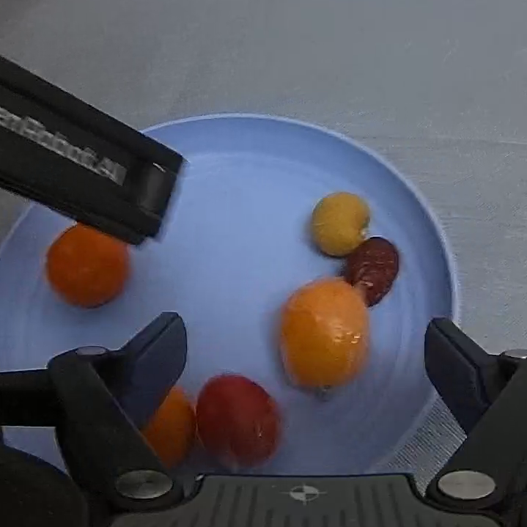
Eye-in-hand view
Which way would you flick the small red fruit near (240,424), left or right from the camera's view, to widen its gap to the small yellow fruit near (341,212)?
left
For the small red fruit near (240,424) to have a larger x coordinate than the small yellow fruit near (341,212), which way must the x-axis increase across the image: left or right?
left
